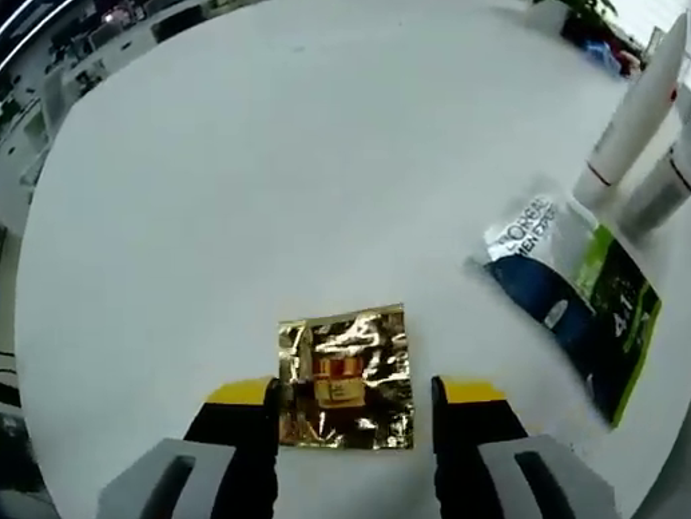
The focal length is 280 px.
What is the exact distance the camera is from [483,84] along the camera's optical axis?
242 mm

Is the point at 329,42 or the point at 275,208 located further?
the point at 329,42

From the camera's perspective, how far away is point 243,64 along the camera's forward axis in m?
0.287

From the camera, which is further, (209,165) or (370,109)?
(370,109)

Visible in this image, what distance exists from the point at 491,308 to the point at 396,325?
53mm

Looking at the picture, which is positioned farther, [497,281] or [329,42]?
[329,42]

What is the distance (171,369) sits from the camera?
12.6 cm

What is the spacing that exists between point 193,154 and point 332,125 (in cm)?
12.0

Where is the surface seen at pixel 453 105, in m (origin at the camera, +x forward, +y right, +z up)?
(0.218, 0.099, 0.142)

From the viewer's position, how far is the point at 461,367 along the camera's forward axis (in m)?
0.123

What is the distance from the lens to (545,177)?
0.577 ft

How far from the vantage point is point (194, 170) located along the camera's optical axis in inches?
7.63

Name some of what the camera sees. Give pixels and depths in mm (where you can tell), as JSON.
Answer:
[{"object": "grey bottle", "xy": [667, 175]}, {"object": "square gold foil sachet", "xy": [345, 376], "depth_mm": 124}, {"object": "round white table", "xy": [293, 143], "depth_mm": 198}, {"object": "tall white tube", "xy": [635, 103]}]

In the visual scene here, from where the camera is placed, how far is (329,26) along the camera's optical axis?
348 millimetres

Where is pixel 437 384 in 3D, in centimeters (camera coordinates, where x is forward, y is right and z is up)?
(9.6, 3.5, -4.7)

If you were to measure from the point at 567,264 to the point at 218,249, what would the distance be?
218 mm

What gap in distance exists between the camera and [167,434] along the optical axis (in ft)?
0.359

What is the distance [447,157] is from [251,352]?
178 millimetres
